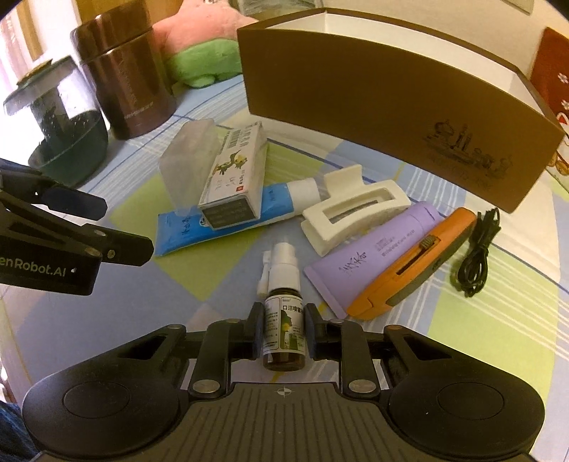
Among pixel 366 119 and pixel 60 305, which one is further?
pixel 366 119

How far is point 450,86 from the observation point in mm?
157

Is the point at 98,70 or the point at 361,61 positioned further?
the point at 98,70

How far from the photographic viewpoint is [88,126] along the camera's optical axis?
0.734ft

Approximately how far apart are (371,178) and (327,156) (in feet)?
0.168

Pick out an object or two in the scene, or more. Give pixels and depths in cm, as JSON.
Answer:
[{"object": "spray bottle", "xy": [284, 320], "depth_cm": 12.7}]

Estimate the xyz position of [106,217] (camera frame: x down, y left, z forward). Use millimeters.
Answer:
(-29, 182, 227)

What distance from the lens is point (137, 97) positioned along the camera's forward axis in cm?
26.3

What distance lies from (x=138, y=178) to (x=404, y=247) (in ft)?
0.885

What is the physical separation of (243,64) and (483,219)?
0.962ft

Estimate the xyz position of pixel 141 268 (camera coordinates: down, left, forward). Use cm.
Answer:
(1.8, 11.7, 19.4)

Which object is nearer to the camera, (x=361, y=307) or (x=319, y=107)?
(x=361, y=307)

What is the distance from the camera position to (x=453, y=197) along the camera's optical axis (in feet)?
0.727

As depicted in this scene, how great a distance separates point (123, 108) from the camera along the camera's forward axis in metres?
0.265

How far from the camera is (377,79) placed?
7.50 inches

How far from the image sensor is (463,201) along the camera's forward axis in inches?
8.58

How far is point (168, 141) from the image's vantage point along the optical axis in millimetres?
292

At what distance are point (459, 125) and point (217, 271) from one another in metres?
0.239
